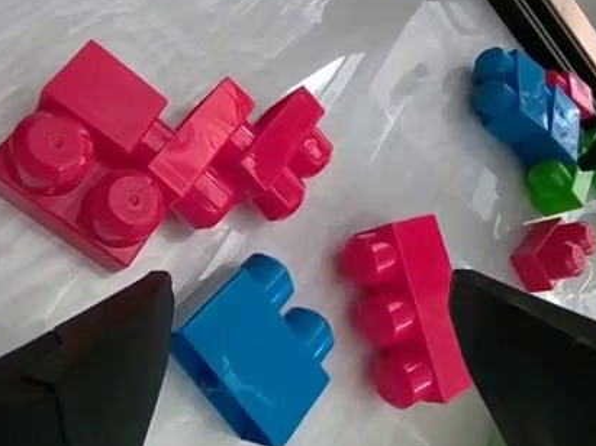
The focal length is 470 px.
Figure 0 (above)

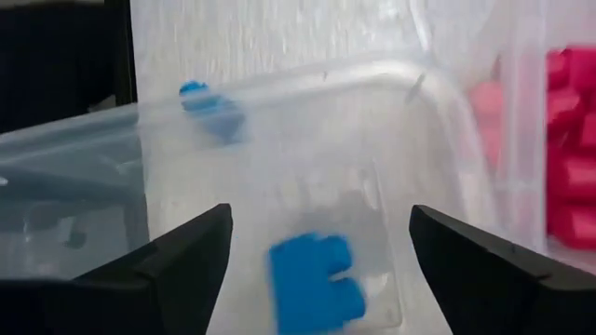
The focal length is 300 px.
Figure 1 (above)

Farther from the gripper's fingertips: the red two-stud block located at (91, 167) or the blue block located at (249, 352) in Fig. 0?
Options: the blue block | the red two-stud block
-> the red two-stud block
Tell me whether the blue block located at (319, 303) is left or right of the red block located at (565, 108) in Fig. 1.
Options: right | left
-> left
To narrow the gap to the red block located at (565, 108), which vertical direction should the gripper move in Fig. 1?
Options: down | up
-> up
